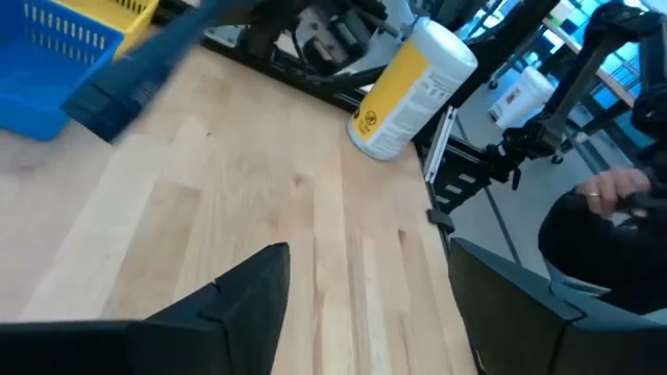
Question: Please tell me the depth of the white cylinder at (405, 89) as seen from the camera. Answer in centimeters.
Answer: 50.2 cm

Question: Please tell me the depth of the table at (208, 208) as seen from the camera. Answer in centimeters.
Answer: 36.7 cm

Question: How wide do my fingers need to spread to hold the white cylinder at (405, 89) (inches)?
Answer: 4.0 in

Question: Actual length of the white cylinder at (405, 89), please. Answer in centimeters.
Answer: 22.2 cm

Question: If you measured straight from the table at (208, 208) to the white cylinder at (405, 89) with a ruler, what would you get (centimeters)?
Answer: 32.6 cm

